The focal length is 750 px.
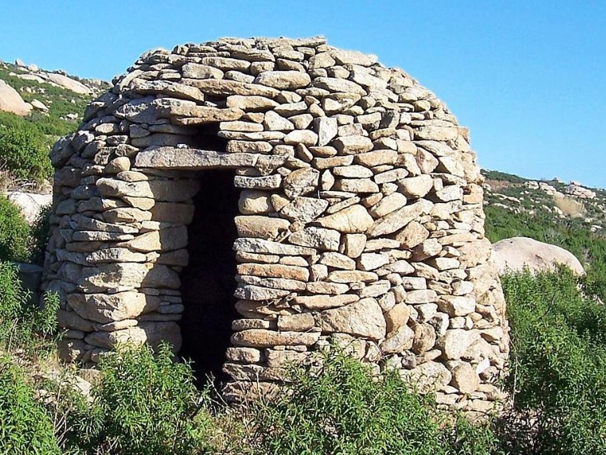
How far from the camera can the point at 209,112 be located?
5.83 m

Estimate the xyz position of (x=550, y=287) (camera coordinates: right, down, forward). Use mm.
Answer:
(3519, 858, 10868)

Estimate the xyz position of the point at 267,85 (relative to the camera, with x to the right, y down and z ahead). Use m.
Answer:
(-0.28, -1.11, 5.89)

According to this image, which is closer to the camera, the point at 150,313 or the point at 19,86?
the point at 150,313

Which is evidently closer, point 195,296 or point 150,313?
point 150,313

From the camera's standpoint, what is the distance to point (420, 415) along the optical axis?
4.40 m

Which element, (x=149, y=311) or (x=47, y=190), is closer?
(x=149, y=311)

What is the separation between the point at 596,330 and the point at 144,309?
5.51 m

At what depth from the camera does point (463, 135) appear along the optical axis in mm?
6943

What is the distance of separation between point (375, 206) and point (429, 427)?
1.95 metres

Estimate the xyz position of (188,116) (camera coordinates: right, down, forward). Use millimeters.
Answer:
(-899, -868, 5881)

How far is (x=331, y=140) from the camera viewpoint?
5772 millimetres

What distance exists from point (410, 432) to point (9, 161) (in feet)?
35.4

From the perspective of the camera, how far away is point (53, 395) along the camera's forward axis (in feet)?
15.4

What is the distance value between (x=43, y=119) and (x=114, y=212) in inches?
754

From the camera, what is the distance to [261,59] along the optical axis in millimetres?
6107

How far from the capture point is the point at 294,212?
5.57m

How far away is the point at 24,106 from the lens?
25039 mm

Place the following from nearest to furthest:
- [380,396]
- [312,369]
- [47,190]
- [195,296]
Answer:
[380,396] → [312,369] → [195,296] → [47,190]

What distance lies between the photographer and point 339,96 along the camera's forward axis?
592 cm

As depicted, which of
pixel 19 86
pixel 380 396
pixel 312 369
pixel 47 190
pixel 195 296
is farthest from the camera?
pixel 19 86

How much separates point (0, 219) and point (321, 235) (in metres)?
5.10

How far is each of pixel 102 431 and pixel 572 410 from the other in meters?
2.85
